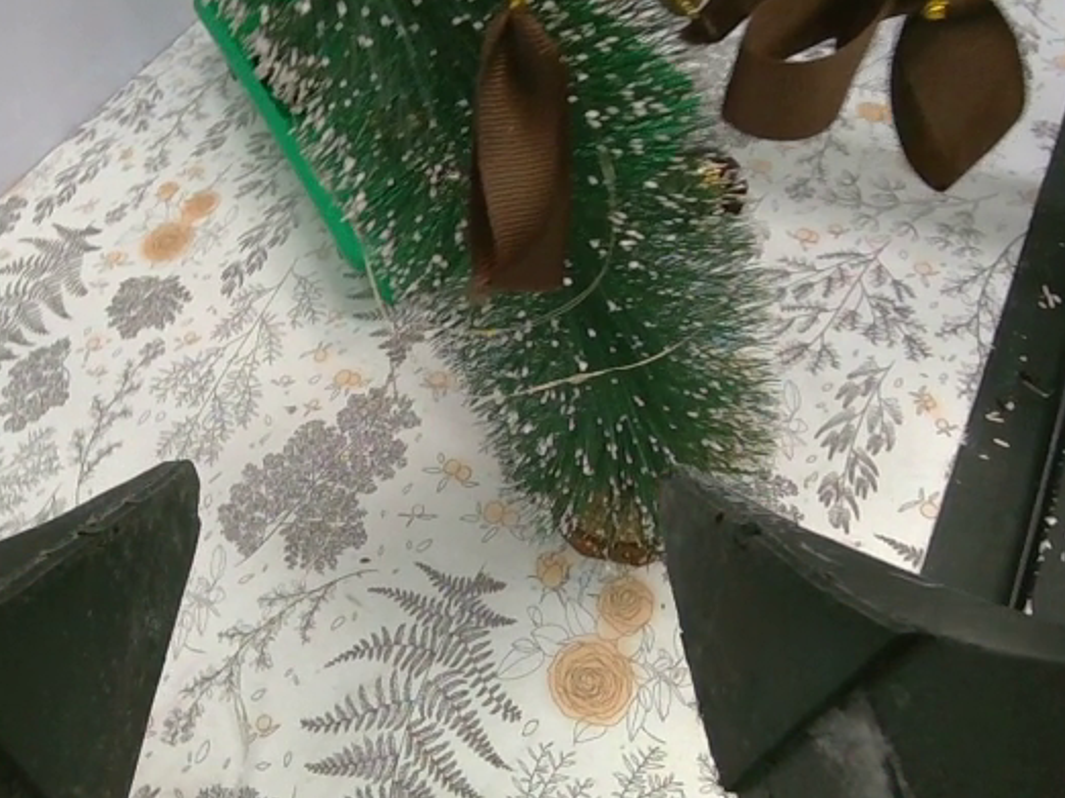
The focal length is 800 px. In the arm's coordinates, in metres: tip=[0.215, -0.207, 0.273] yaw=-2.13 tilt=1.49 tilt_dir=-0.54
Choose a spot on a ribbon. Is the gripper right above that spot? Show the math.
Ribbon: at (519, 221)
Going straight down, the gripper lands at: (528, 756)
Offset right in the image ~ 0.022 m
Offset up in the image ~ 0.042 m
Image right, in the arm's axes = (cos(yaw), sin(yaw)) = (cos(-2.13), sin(-2.13)) = (-0.531, -0.848)
Image up, in the arm's axes = (-sin(yaw), cos(yaw)) = (0.848, -0.531)
Move = offset right * image right + offset up * image up = 0.022 * (-0.531, -0.848) + 0.042 * (0.848, -0.531) = (0.024, -0.041) m
New position = tip + move = (0.215, -0.207) + (0.024, -0.041) = (0.239, -0.248) m
Length of the move = sqrt(0.024**2 + (-0.041)**2) = 0.048 m
Lined up (within 0.02 m)? 0.048 >= 0.02, so no
